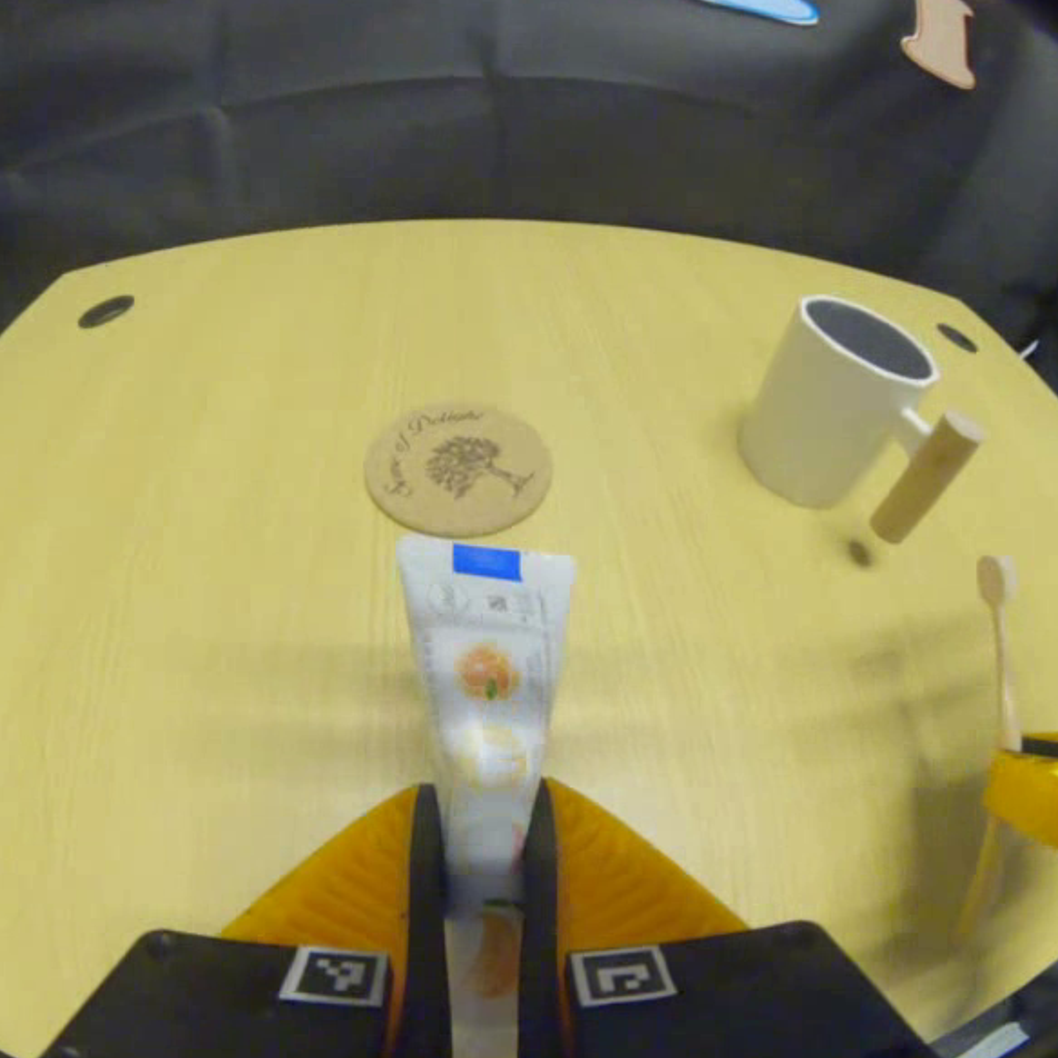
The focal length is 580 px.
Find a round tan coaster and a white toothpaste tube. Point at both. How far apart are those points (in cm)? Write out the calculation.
Round tan coaster: pixel (454, 470), depth ≈ 27.8 cm
White toothpaste tube: pixel (487, 746), depth ≈ 11.8 cm
Difference across the image ≈ 9.4 cm
Depth difference = 27.8 - 11.8 = 16.0 cm
Straight-line distance = √(difference across the image² + depth difference²) = √(9.4² + 16.0²) = 18.6 cm
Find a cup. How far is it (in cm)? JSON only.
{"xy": [850, 374], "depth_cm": 21.2}
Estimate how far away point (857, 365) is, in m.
0.21
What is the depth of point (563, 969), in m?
0.07
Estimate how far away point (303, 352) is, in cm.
33.8
